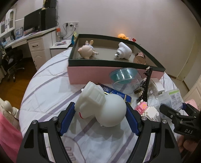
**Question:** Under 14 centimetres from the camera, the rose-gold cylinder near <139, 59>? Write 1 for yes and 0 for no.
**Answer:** 0

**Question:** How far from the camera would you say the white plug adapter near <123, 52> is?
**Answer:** 24.1 centimetres

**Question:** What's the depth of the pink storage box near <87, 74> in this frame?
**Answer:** 15.0 centimetres

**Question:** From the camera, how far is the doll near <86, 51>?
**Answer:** 21.4 centimetres

